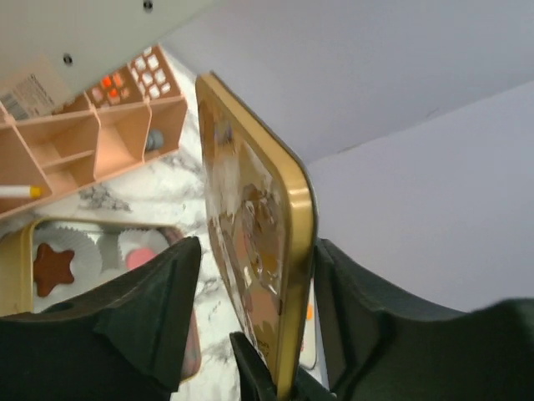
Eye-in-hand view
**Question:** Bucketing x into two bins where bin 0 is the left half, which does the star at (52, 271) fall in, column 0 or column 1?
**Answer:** column 0

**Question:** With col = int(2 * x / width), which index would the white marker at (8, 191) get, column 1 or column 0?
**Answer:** column 0

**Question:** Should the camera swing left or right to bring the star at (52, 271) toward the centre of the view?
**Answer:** left

